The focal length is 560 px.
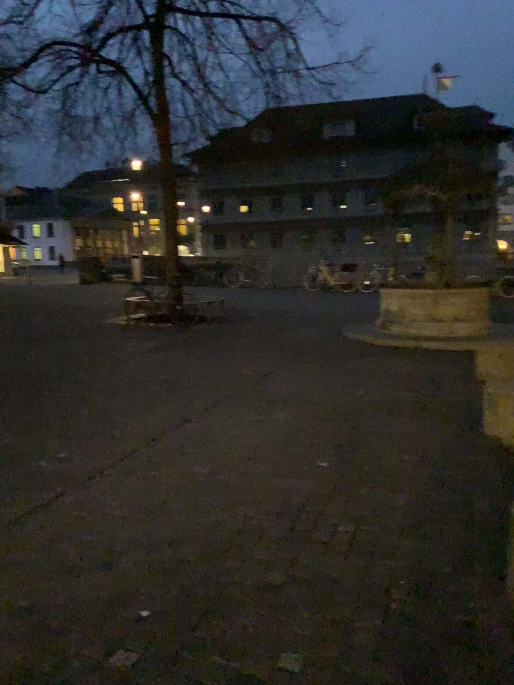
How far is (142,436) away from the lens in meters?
4.17

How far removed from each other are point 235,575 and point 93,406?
2.91 meters

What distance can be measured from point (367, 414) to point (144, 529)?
249 centimetres

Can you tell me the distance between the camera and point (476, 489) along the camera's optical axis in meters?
3.22

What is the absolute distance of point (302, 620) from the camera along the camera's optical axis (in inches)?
80.5

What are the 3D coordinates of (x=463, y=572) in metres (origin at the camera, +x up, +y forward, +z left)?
(-1.00, 2.36, -0.87)

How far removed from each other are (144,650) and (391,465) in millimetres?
2113

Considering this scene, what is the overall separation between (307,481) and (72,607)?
160cm

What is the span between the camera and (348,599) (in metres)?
2.18

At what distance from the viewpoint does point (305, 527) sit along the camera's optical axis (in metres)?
2.77

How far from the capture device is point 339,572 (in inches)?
92.9

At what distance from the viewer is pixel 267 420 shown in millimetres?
4617

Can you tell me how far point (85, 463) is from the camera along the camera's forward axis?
3.61m

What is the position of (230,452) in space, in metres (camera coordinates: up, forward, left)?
(-0.81, 3.86, 0.18)

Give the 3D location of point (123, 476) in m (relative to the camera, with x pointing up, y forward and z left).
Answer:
(-0.86, 3.40, 0.80)

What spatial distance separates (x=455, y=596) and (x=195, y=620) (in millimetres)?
1008

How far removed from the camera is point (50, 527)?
2748 millimetres
